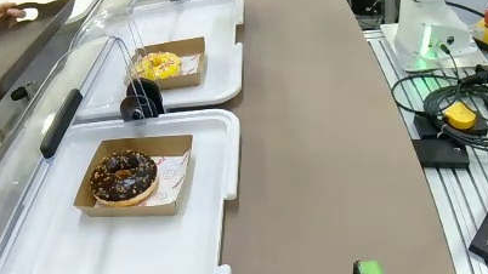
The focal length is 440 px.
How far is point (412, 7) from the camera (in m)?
0.881
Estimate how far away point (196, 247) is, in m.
0.502
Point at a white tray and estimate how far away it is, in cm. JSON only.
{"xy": [162, 269], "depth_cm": 48.7}
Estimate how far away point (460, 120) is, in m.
0.723
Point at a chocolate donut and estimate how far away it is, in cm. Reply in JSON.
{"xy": [124, 178], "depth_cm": 57.3}
